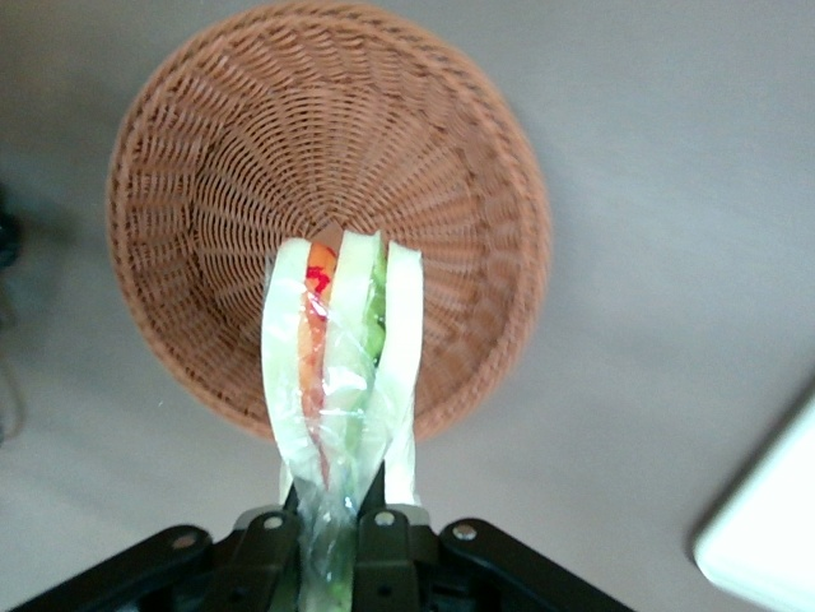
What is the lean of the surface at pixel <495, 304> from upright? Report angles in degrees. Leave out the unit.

24

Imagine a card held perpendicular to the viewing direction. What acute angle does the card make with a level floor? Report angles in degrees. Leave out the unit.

18

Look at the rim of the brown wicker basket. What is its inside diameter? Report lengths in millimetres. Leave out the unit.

270

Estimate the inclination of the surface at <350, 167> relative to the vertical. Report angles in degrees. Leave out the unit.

88

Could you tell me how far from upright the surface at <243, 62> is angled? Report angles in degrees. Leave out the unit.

27

